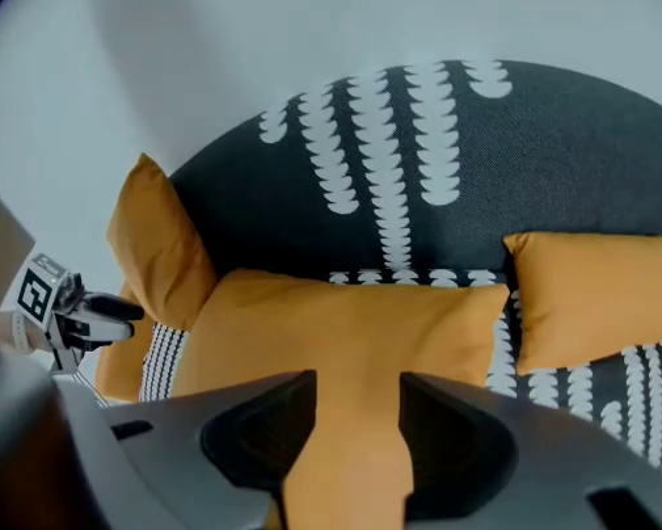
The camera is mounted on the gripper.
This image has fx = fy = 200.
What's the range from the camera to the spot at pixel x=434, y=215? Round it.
around 25 cm
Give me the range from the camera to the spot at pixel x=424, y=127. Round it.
around 18 cm
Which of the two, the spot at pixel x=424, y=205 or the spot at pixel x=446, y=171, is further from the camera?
the spot at pixel x=424, y=205
